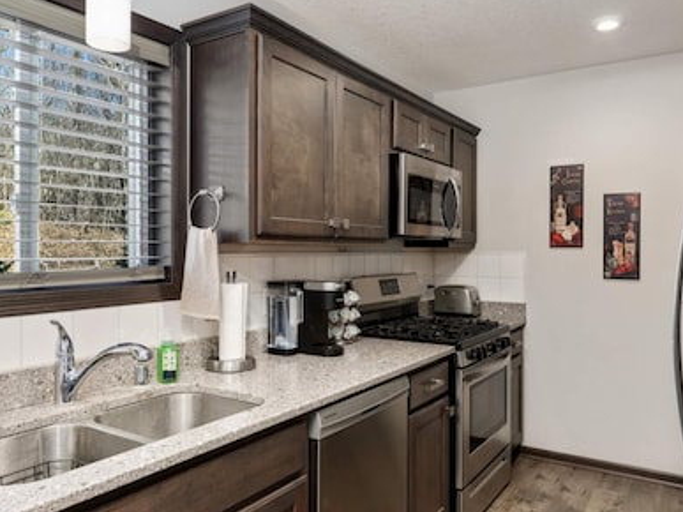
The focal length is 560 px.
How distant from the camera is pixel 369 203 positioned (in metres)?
2.77

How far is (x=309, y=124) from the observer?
234 cm

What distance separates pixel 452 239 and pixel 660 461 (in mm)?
1836

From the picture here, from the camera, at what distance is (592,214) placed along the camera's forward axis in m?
3.59

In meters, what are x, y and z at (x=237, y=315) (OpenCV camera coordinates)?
(-0.40, 0.23, 2.19)

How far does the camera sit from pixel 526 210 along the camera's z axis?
12.6 ft

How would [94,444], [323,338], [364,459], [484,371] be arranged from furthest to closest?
1. [484,371]
2. [323,338]
3. [364,459]
4. [94,444]

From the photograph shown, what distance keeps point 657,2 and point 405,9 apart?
1.19 metres

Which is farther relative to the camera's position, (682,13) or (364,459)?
(682,13)

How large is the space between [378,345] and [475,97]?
217 cm

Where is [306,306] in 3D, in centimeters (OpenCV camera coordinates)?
(-16, 23, 254)

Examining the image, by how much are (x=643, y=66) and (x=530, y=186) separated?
0.97 m

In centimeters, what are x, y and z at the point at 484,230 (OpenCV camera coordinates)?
(102, -18, 400)

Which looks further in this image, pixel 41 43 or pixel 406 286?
pixel 406 286

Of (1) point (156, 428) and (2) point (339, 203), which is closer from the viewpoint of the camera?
(1) point (156, 428)

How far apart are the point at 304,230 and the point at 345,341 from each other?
708 mm

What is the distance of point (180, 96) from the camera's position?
2201 mm

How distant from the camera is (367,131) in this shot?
2745 millimetres

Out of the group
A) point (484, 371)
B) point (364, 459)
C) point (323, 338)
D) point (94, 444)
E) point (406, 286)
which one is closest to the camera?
point (94, 444)

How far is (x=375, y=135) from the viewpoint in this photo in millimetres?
2805

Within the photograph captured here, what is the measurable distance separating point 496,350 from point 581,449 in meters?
1.12

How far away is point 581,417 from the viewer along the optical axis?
364 centimetres

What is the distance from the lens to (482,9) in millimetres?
2746
